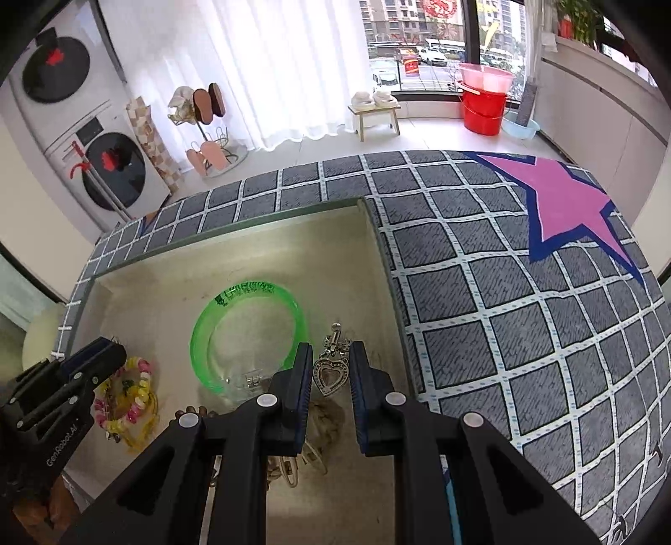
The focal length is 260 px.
**farther from camera: the point at (401, 145) or the point at (493, 379)?**
The point at (401, 145)

**Compute the norm of the vector from the point at (293, 267) to the point at (435, 77). Round it. Spell it out.**
Seventy-four inches

**Could you estimate how far the point at (521, 319) is from the camera? Round it. Spell it out.**
Five inches

**What is the distance between the camera and the point at (435, 77)? Round it. Spell it out.**
Forty-seven inches

**From this vantage point, how far off is the point at (169, 246)? Round it. Spell it out.**
Seven inches

**i need the depth for the point at (320, 221)
Round it. Spell it out.**
Six inches

**Tell me how far it is between the point at (320, 221) and the point at (493, 379). Round it. Spell it out.**
Six inches

**Where along the depth axis is the point at (293, 267), counting from the camera? Round it. Spell it out.**
Seven inches

